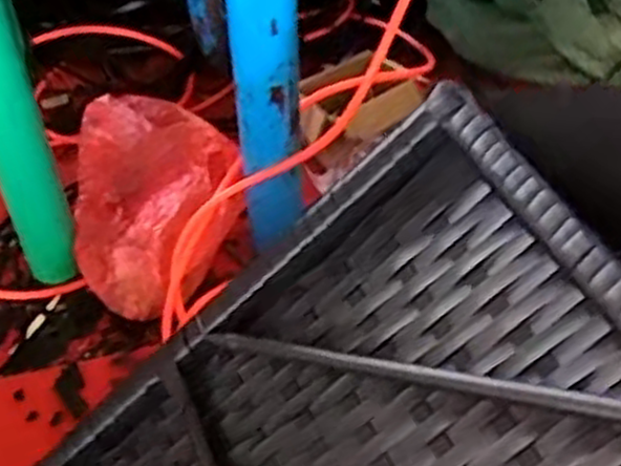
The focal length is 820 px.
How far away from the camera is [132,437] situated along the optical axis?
18.65 inches

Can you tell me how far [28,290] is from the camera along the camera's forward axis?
86.8cm

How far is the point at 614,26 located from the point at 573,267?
0.850 m

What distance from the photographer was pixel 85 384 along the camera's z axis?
0.782 m

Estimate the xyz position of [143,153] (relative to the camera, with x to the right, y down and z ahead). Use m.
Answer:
(-0.192, -0.091, 0.932)

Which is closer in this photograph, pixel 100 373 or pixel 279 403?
pixel 279 403

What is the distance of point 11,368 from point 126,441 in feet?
1.236

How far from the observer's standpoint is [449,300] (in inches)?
15.40

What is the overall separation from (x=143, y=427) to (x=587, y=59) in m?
0.842

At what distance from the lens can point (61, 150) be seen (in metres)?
1.070

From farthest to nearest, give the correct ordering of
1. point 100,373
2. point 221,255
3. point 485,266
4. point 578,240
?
point 221,255
point 100,373
point 485,266
point 578,240

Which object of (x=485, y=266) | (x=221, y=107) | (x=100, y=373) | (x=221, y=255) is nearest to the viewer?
(x=485, y=266)

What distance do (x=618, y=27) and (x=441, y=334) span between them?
84.0cm

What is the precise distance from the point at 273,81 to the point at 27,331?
371 millimetres

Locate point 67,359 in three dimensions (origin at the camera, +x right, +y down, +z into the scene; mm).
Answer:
(-248, 129, 811)

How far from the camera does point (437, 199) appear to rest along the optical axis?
1.361ft

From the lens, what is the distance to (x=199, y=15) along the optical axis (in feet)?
3.726

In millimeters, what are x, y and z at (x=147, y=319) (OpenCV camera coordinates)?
(-169, 90, 835)

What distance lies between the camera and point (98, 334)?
2.747 feet

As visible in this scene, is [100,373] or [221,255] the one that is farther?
[221,255]

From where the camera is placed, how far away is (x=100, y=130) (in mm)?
928

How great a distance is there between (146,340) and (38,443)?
0.149 m

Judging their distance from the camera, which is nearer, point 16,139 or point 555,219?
point 555,219
